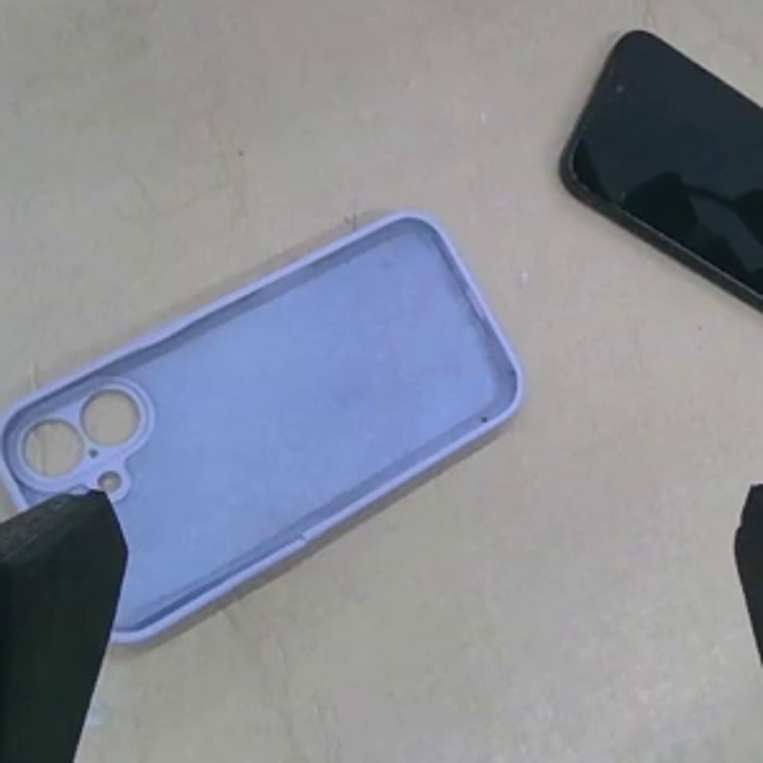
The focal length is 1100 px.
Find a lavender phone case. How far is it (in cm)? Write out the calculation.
Pixel: (313, 390)
Edge pixels: (197, 311), (324, 530)
Apparent size = √((324 - 197)² + (530 - 311)²) = 253 px
True size ≈ 7.7 cm
Distance = focal length · true size / apparent size = 1100 · 7.7 / 253 = 33.5 cm
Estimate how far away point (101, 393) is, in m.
0.318
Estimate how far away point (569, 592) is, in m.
0.358
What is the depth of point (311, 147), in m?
0.359
